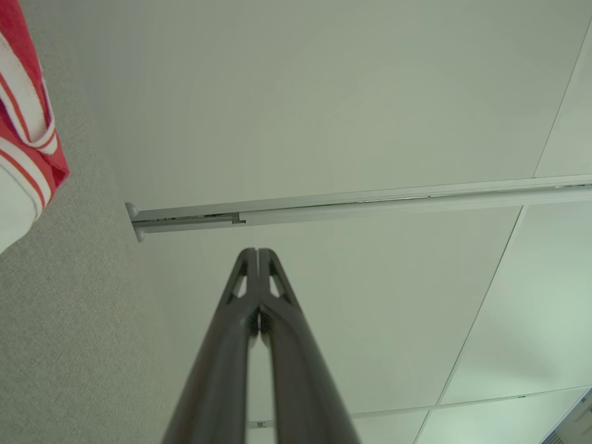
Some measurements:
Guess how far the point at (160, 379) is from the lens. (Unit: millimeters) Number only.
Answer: 389
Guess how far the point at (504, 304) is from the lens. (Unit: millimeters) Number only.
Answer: 859
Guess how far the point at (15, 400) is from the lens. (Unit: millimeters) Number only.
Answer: 148
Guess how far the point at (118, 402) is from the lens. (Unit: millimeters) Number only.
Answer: 261
